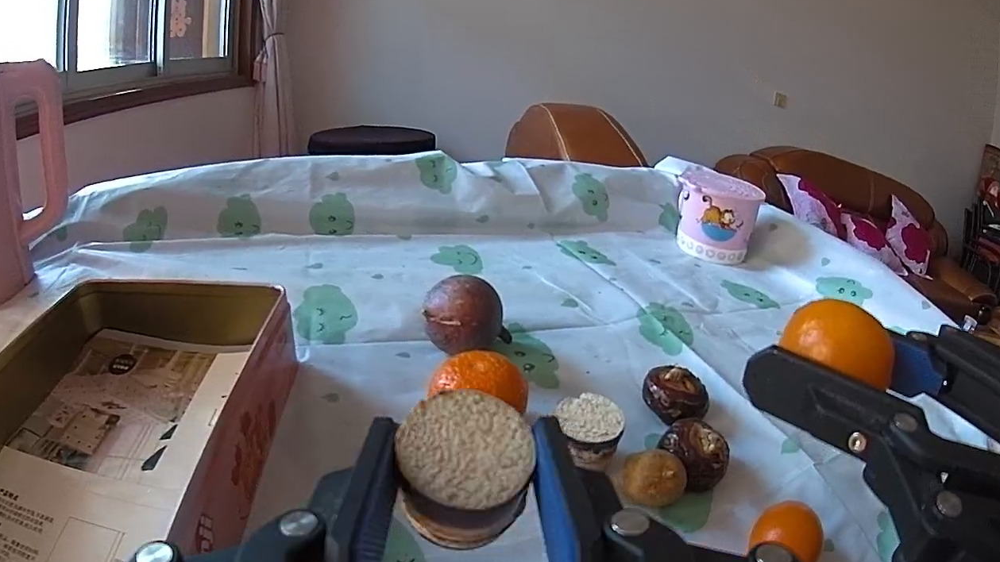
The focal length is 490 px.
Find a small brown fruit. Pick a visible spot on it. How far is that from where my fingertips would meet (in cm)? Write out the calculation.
Where the fingertips would meet: at (463, 435), depth ≈ 13.1 cm
Small brown fruit: at (462, 308), depth ≈ 26.6 cm
Ahead = object depth - fingertip depth = 26.6 - 13.1 = 13.5 cm
Right of the fingertips ≈ -0.1 cm
Down from the fingertips ≈ -3.5 cm
Straight-line distance = √(ahead² + right² + down²) = √(13.5² + (-0.1)² + (-3.5)²) = 13.9 cm
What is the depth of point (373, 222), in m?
0.458
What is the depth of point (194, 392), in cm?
23.0
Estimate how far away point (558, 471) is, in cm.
9.5
